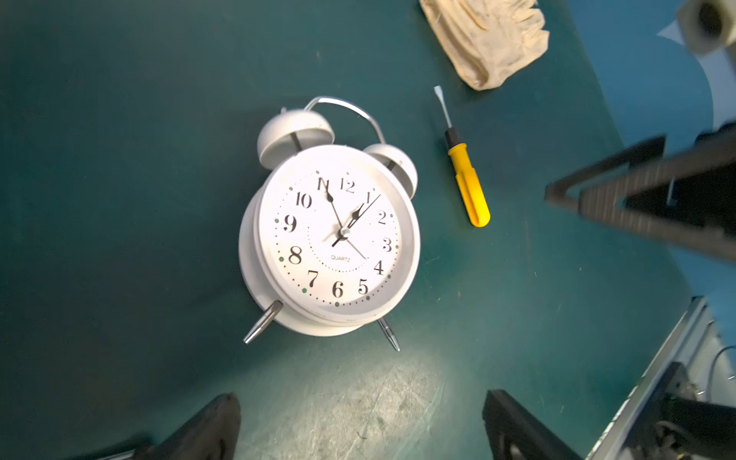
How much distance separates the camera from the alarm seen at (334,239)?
Approx. 0.150 m.

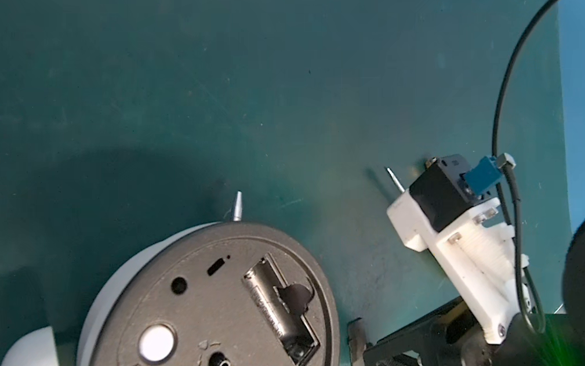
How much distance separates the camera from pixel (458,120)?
Approx. 0.366 m.

